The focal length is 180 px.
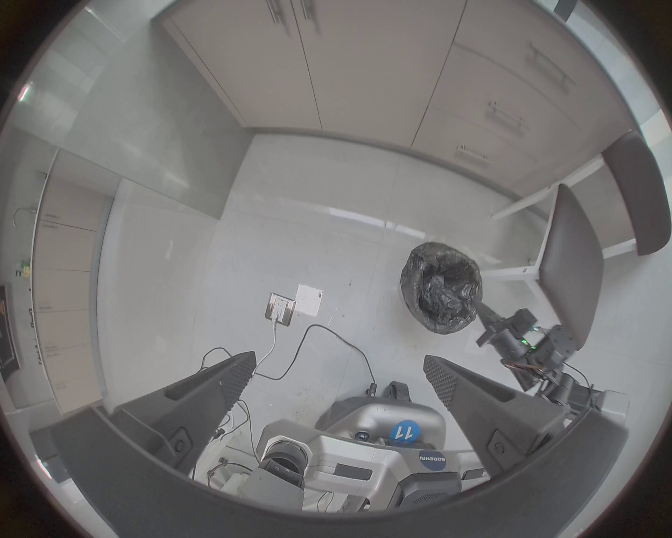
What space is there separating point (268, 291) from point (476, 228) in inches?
38.92

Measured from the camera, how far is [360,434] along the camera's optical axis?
0.450 m

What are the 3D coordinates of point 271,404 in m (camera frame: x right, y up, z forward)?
(-0.314, -0.664, 0.728)

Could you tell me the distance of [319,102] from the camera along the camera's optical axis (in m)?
0.506

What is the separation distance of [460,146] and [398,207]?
0.352 m

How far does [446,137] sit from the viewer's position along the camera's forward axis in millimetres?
494

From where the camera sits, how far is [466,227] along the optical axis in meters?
0.700

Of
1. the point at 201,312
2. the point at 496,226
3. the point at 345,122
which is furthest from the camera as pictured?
the point at 201,312

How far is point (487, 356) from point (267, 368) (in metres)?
1.048

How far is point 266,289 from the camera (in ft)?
2.496

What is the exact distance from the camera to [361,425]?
462mm

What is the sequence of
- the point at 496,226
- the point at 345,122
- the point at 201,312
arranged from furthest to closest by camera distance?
the point at 201,312, the point at 496,226, the point at 345,122

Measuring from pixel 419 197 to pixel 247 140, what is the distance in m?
0.908

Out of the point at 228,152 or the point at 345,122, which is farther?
the point at 228,152

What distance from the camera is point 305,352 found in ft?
2.397

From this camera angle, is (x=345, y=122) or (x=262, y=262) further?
(x=262, y=262)

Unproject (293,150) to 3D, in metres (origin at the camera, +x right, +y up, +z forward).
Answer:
(-0.206, 0.587, 0.787)

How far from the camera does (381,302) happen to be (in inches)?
28.24

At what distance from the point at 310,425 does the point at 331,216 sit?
989mm

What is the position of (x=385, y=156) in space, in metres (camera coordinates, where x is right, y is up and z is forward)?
(0.235, 0.524, 0.747)

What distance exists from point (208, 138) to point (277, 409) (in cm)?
126.1

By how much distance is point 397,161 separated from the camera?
74.2cm

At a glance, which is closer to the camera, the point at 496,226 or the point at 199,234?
the point at 496,226
